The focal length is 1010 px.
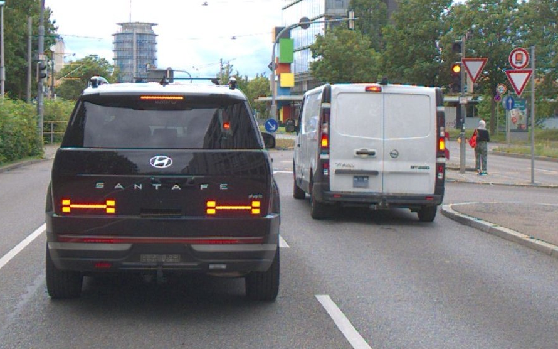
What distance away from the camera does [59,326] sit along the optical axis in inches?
283

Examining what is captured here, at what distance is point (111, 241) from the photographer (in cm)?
733

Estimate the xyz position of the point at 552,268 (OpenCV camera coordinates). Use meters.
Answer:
(2.82, 0.92, 10.82)

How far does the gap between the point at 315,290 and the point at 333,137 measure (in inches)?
225

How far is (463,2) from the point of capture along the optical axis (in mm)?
65401

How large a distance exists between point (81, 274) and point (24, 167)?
2094cm

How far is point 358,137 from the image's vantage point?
47.4ft

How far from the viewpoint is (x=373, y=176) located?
14416 millimetres

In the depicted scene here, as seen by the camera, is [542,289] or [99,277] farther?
[542,289]

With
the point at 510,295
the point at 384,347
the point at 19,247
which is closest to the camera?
the point at 384,347

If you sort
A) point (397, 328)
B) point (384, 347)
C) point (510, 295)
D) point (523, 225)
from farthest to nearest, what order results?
point (523, 225), point (510, 295), point (397, 328), point (384, 347)

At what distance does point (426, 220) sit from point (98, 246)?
886 centimetres

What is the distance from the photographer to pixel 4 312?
7.76 m

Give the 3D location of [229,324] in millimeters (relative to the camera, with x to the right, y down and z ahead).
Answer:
(-362, 1040, 7473)

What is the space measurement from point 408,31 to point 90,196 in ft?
213

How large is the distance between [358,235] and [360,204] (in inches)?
51.4

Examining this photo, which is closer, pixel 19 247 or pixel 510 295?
pixel 510 295

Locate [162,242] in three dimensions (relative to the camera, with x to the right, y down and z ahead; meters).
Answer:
(-0.84, 0.47, 7.32)

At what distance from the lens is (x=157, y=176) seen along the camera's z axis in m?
7.19

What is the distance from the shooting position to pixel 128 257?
725 centimetres

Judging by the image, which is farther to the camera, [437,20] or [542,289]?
[437,20]

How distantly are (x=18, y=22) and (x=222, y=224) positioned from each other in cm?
5965

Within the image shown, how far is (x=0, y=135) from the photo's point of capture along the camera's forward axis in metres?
26.2
